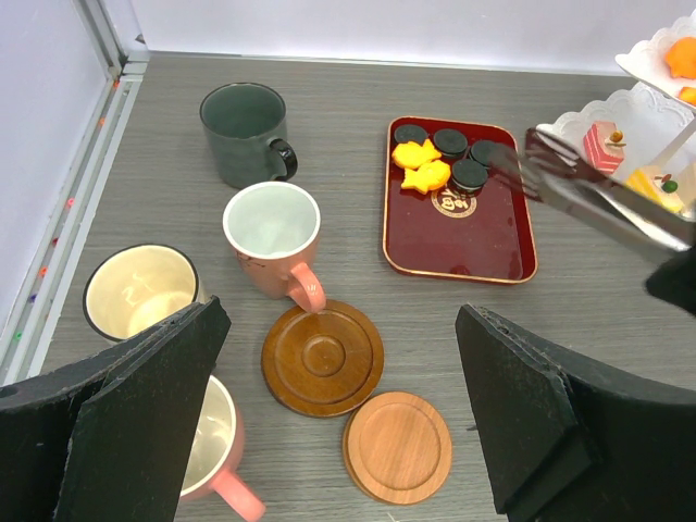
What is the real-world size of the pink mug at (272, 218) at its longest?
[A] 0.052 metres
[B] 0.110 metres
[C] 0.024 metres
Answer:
[B] 0.110 metres
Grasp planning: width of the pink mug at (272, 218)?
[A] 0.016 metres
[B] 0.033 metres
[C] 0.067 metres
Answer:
[C] 0.067 metres
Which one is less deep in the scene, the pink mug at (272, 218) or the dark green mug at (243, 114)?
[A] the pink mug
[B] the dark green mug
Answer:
[A] the pink mug
